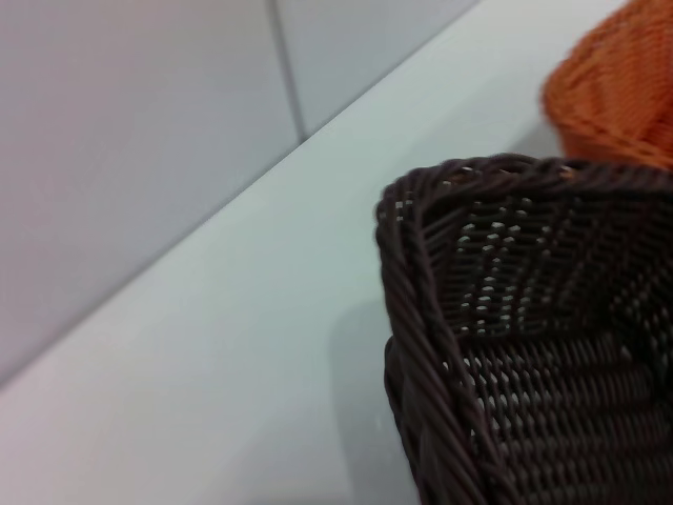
What's the camera depth reading for the spot at [630, 355]?
A) 7.2 inches B) 15.1 inches
-> B
The spot at [380, 409] — depth?
A) 15.1 inches B) 7.5 inches
-> A
What distance is the spot at [549, 141] from the camera at?
A) 46.6 inches B) 30.3 inches C) 12.8 inches D) 19.6 inches
-> D
How far apart, point to point, are the spot at [630, 355] and the spot at [632, 446]?
A) 1.0 inches B) 4.9 inches C) 0.5 inches D) 2.2 inches
-> D
Can you tell how far the spot at [495, 81] is from the camera?
A) 21.7 inches B) 42.5 inches
-> A
Can you tell if the spot at [154, 106] is more than 7 inches away from the camera?
A) No B) Yes
-> B
